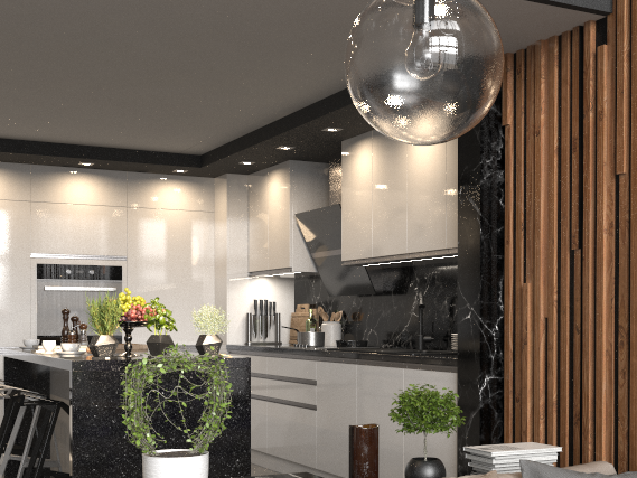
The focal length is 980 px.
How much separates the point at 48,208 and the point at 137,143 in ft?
3.18

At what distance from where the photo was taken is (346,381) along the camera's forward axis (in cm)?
605

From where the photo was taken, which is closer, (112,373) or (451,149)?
(112,373)

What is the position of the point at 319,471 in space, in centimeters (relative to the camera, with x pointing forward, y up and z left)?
(640, -155, -1)

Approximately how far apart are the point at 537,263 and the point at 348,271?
101 inches

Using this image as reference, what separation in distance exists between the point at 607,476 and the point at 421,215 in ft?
8.70

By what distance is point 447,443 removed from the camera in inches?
196

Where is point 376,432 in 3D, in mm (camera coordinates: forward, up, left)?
(3464, -695, -208)

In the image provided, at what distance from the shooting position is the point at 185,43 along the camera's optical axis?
477 cm

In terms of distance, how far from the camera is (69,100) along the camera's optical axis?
601 cm

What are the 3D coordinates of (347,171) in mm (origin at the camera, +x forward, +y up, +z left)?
(6557, 437, -197)

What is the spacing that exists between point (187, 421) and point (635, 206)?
94.5 inches

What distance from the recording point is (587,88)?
4284mm

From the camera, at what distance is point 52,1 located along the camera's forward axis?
4.20 meters

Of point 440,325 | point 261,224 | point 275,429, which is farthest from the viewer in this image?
point 261,224

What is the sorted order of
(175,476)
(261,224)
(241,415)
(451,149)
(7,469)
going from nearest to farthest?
(175,476)
(241,415)
(451,149)
(7,469)
(261,224)

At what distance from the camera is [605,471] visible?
11.4 feet

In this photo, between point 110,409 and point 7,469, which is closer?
point 110,409

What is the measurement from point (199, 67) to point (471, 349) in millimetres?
2016

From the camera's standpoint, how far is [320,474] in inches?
251

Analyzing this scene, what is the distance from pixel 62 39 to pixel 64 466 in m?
2.87

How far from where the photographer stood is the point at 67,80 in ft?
18.1

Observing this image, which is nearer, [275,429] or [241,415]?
[241,415]
